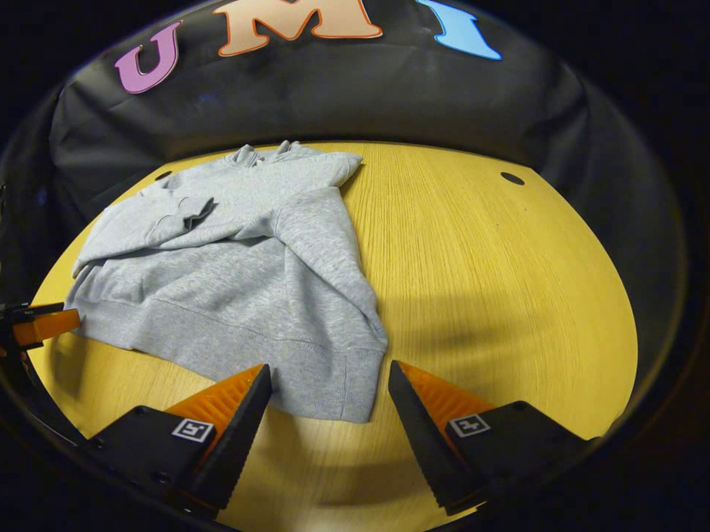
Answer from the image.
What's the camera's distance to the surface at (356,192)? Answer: approx. 29.6 centimetres
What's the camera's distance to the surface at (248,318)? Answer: approx. 16.2 centimetres
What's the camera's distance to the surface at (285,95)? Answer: approx. 37.6 centimetres
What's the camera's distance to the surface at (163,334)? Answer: approx. 13.9 centimetres
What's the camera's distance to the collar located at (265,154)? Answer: approx. 41.1 centimetres
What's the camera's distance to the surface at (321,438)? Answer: approx. 10.6 centimetres
